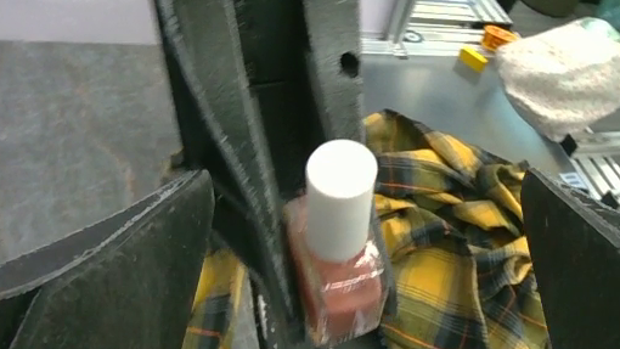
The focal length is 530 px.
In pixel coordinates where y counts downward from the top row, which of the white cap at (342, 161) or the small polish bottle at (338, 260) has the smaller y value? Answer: the white cap
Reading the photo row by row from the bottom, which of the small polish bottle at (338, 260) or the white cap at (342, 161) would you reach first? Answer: the small polish bottle
